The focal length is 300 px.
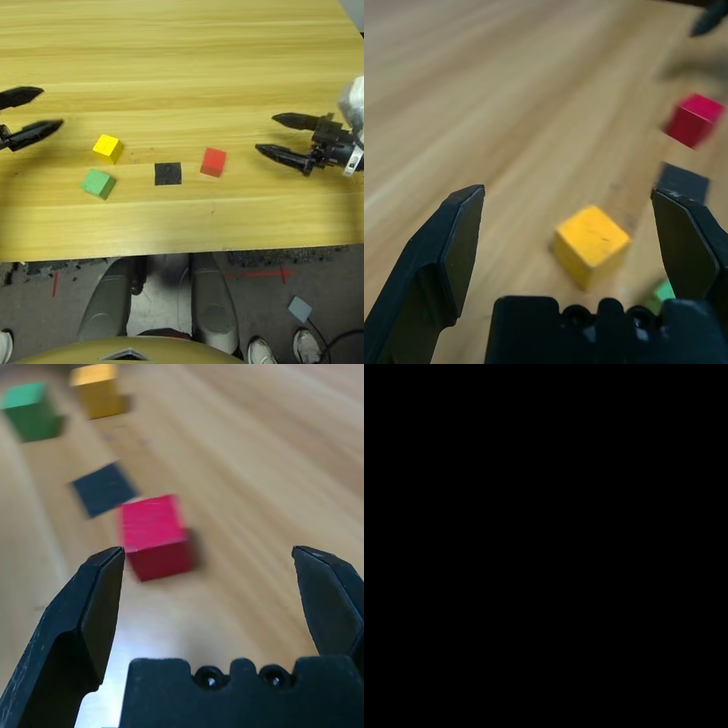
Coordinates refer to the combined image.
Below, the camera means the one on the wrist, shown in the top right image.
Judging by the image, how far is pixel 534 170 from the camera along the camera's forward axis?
1.006 ft

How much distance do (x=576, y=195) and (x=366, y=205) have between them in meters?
0.193

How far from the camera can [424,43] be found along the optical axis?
521 millimetres

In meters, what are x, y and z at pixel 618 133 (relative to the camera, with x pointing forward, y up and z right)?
(0.352, 0.058, 0.085)

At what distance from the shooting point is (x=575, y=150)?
33.0cm

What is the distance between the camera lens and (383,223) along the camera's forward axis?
0.844ft

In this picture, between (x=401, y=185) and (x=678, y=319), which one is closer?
(x=678, y=319)

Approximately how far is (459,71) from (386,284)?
1.425ft

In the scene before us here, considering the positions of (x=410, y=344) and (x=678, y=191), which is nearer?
(x=410, y=344)

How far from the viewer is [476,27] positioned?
57.8 centimetres

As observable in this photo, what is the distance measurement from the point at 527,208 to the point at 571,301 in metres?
0.092

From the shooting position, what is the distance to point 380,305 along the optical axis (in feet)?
0.219

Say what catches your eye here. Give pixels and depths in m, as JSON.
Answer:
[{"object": "yellow block", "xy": [590, 245], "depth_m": 0.201}]

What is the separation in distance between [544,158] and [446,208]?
0.745 feet

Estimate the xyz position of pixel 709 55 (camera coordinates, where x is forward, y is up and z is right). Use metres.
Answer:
(0.501, 0.213, 0.276)

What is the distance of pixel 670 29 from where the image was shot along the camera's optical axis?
0.580 m

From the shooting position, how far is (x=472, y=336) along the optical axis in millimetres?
196

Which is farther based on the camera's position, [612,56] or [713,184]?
[612,56]
